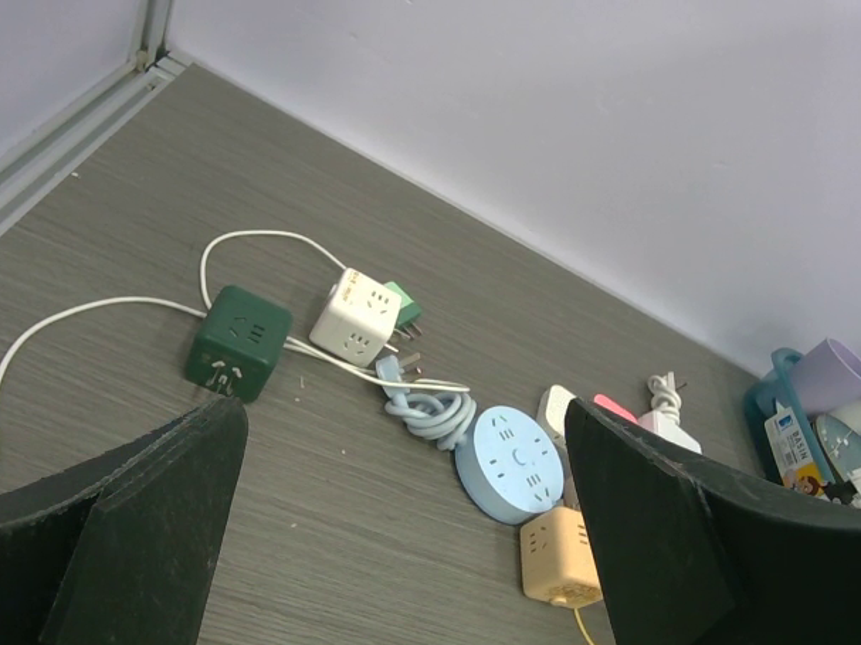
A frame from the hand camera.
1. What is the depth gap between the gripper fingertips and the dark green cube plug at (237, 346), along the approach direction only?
6.3 inches
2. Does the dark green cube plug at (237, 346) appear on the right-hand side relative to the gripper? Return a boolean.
False
